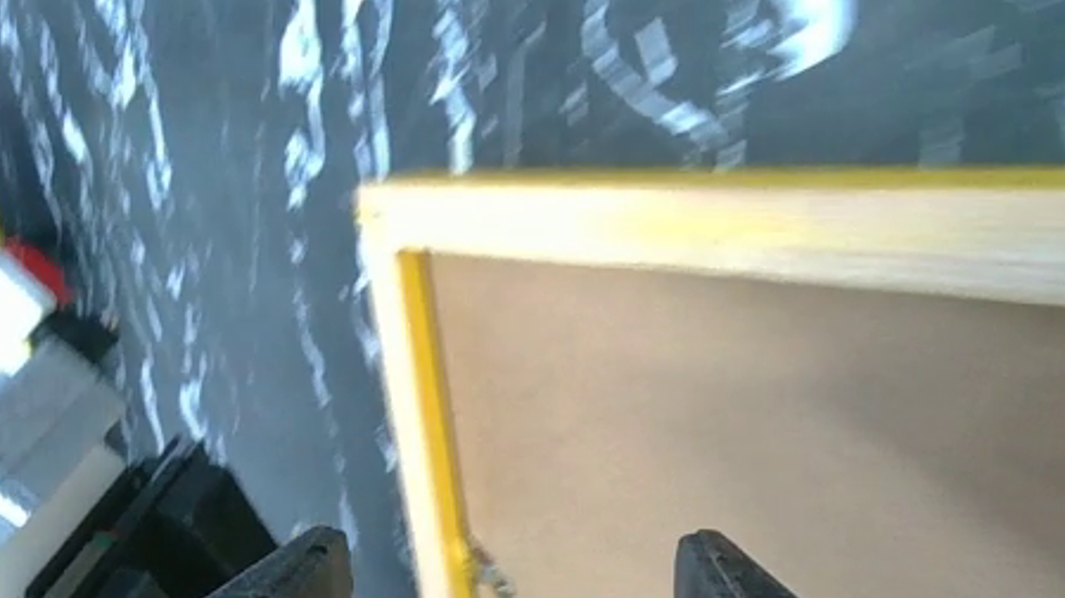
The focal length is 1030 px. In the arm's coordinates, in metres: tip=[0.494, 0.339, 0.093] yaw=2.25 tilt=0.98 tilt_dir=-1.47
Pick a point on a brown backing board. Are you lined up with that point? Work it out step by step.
Brown backing board: pixel (952, 454)
Where the gripper would land if it went straight down: (779, 440)
Error right in the image ≈ 0.032 m
Error up in the image ≈ 0.008 m
Image right, in the arm's axes = (cos(yaw), sin(yaw)) = (cos(2.25), sin(2.25)) = (-0.628, 0.778)
Image up, in the arm's axes = (-sin(yaw), cos(yaw)) = (-0.778, -0.628)
Move = error right × image right + error up × image up = 0.032 × (-0.628, 0.778) + 0.008 × (-0.778, -0.628) = (-0.026, 0.020) m
New position = tip + move = (0.494, 0.339) + (-0.026, 0.020) = (0.468, 0.359) m
Distance to move = √((-0.026)² + 0.020²) = 0.033 m
Lined up (within 0.02 m)? 0.033 ≥ 0.02, so no
